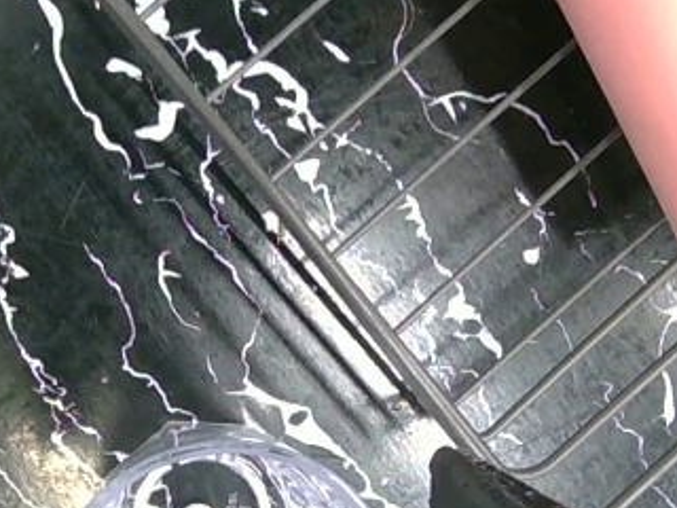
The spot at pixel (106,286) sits 0.263 metres from the camera.
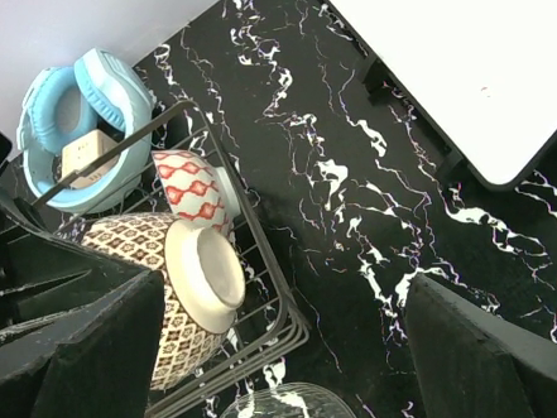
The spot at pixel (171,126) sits 0.638 metres from the camera.
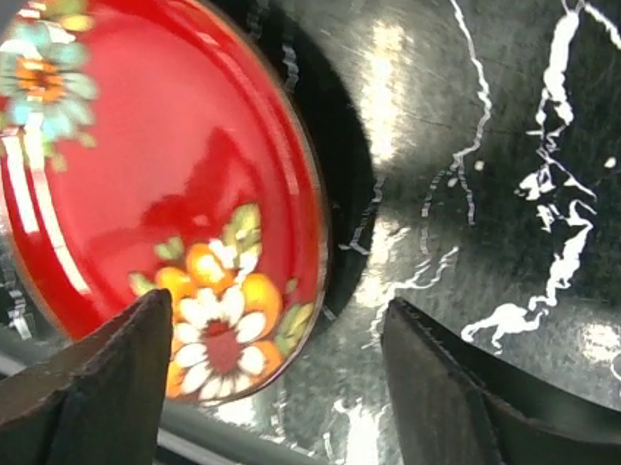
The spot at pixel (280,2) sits 0.173 metres from the camera.
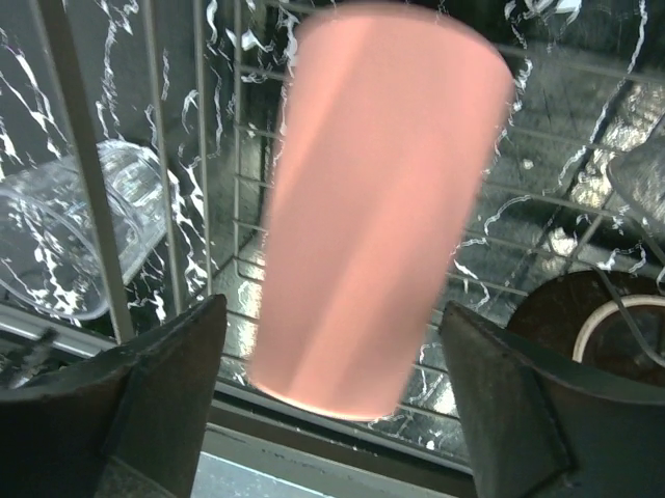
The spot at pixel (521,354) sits 0.091 metres from the camera.
